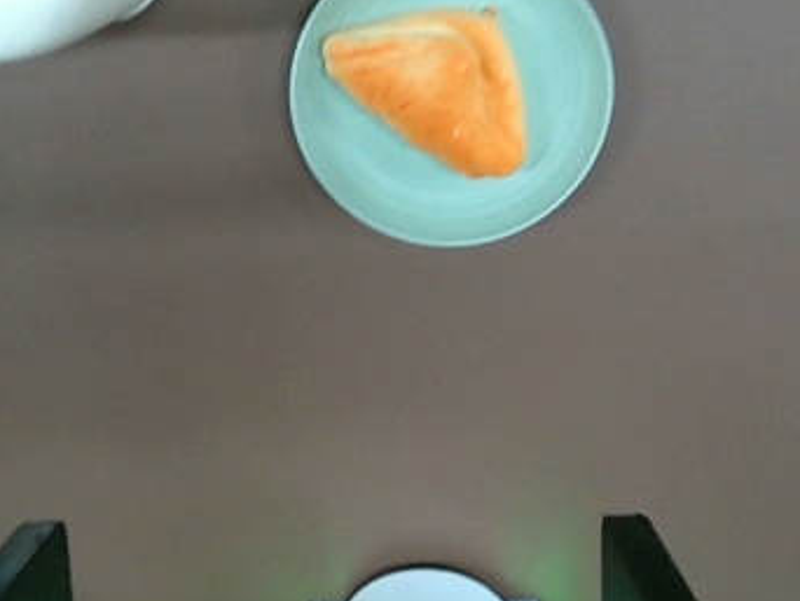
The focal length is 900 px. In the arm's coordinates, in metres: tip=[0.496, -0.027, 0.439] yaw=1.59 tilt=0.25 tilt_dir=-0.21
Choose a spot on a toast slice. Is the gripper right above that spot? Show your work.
Toast slice: at (433, 71)
Where the gripper would land: (424, 44)
Gap right in the image: about 0.006 m
Gap up in the image: about -0.015 m
Image right, in the arm's axes = (cos(yaw), sin(yaw)) = (cos(1.59), sin(1.59)) = (-0.019, 1.000)
Image up, in the arm's axes = (-sin(yaw), cos(yaw)) = (-1.000, -0.019)
Move = gap right * image right + gap up * image up = 0.006 * (-0.019, 1.000) + (-0.015) * (-1.000, -0.019) = (0.015, 0.006) m
New position = tip + move = (0.496, -0.027) + (0.015, 0.006) = (0.511, -0.021) m
Distance to move = sqrt(0.015^2 + 0.006^2) = 0.016 m
Lined up (within 0.02 m)? 0.016 < 0.02, so yes
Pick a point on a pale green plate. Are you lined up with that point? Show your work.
Pale green plate: at (377, 176)
Where the gripper would land: (424, 44)
Gap right in the image: about -0.033 m
Gap up in the image: about -0.093 m
Image right, in the arm's axes = (cos(yaw), sin(yaw)) = (cos(1.59), sin(1.59)) = (-0.019, 1.000)
Image up, in the arm's axes = (-sin(yaw), cos(yaw)) = (-1.000, -0.019)
Move = gap right * image right + gap up * image up = -0.033 * (-0.019, 1.000) + (-0.093) * (-1.000, -0.019) = (0.094, -0.031) m
New position = tip + move = (0.496, -0.027) + (0.094, -0.031) = (0.590, -0.058) m
Distance to move = sqrt(0.094^2 + (-0.031)^2) = 0.099 m
Lined up (within 0.02 m)? 0.099 >= 0.02, so no
